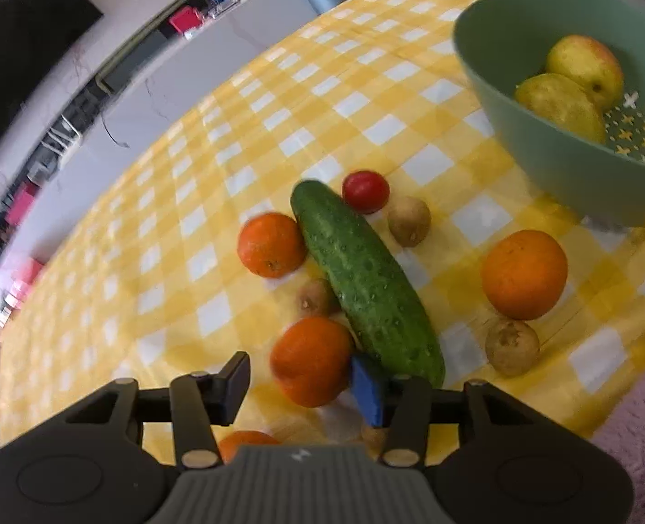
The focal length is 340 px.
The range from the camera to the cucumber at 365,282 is 159 mm.
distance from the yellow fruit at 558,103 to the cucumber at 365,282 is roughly 139 mm
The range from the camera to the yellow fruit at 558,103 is 131 mm.
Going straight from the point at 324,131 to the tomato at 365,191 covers 105 mm.
